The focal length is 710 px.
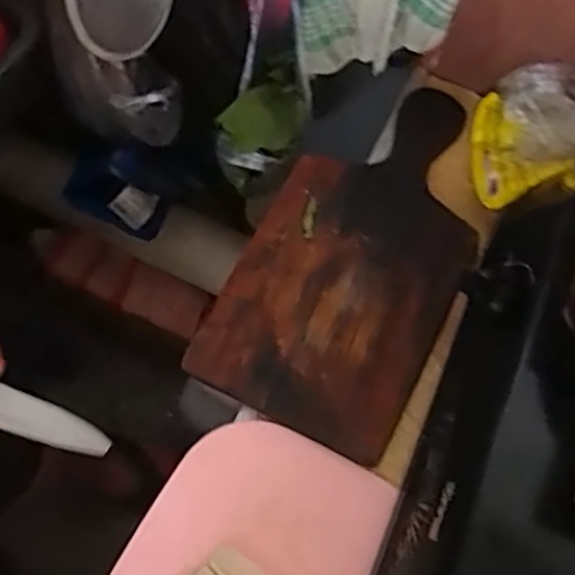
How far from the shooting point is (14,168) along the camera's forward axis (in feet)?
4.08

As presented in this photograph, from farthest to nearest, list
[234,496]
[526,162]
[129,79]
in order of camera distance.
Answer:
1. [129,79]
2. [526,162]
3. [234,496]

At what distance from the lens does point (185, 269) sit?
1191mm

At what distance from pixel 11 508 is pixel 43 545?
81mm

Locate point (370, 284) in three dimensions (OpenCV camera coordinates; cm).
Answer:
(7.1, -0.3, 60.9)

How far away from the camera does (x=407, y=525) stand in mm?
505

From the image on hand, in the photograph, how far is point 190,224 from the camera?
1178mm

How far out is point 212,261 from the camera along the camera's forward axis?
1.18m

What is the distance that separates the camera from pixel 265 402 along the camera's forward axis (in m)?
0.57

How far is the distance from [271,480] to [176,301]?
67.4 cm

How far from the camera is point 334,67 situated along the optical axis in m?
0.72

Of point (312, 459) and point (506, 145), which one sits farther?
point (506, 145)

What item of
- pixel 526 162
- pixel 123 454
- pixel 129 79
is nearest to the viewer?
pixel 526 162

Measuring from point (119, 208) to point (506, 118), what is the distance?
0.61m

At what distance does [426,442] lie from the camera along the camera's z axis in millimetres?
535

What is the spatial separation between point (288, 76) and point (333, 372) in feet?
1.25

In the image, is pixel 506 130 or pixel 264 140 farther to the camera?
pixel 264 140

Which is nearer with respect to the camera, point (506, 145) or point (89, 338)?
point (506, 145)

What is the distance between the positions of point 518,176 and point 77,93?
2.102ft

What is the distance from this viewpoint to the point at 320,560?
1.776 ft

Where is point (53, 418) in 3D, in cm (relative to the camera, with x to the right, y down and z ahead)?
(-16.0, 8.9, 48.2)

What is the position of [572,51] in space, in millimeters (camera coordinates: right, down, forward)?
(249, -206, 623)

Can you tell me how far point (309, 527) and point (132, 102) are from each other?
1.697 feet
